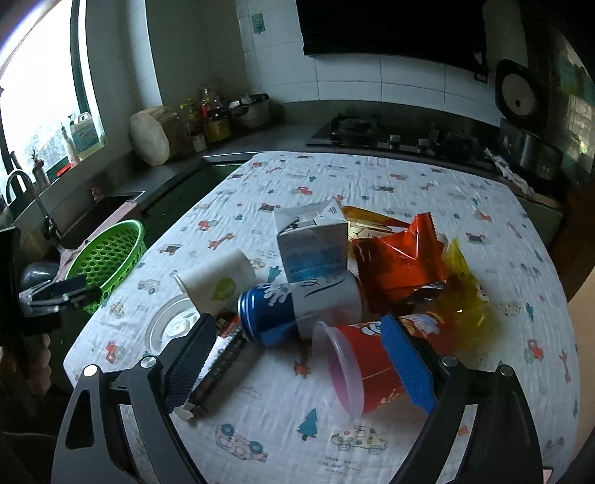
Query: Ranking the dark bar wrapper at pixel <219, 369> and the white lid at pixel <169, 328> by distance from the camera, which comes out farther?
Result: the white lid
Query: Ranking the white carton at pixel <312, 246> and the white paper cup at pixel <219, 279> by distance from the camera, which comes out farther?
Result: the white paper cup
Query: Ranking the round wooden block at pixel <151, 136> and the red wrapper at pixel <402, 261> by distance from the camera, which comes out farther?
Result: the round wooden block
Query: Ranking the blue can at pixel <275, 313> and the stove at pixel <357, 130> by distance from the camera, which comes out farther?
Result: the stove
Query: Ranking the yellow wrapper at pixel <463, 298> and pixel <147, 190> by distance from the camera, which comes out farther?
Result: pixel <147, 190>
